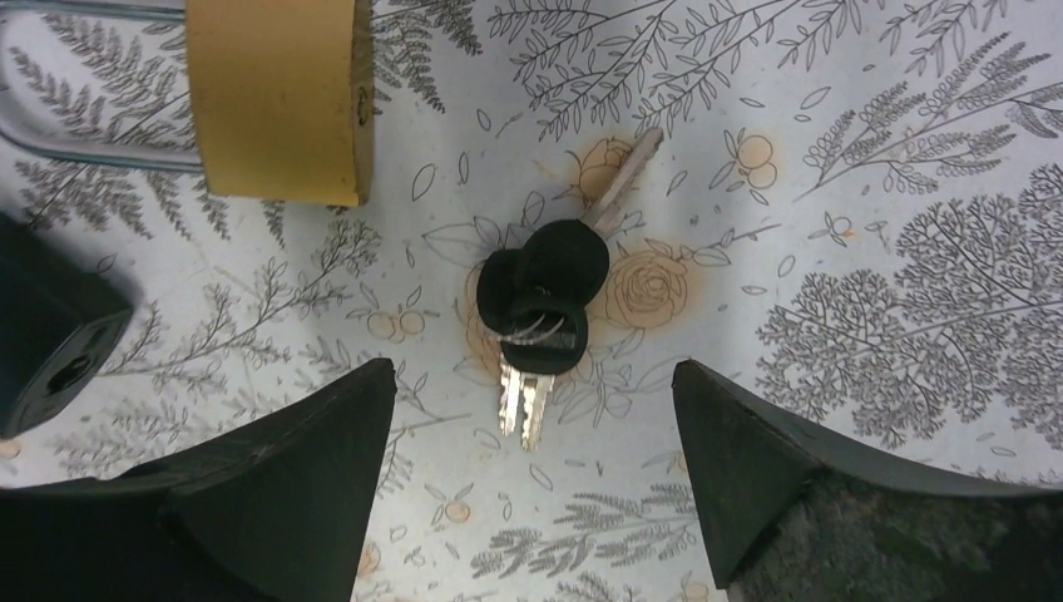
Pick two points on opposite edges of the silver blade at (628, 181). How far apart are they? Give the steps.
Actual span ≈ 3.4 cm
Edges: (593, 229), (663, 134)
Span in the image = √((663 − 593)² + (229 − 134)²) = 118 px
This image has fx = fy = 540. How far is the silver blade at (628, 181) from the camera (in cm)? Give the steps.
Depth = focal length × actual span ÷ span in the image = 540 × 3.4 ÷ 118 = 15.6 cm
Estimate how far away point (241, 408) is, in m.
0.191
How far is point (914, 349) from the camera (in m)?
0.179
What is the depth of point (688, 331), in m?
0.179
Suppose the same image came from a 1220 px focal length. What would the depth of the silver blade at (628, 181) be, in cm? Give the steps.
Depth = focal length × actual span ÷ span in the image = 1220 × 3.4 ÷ 118 = 35.2 cm
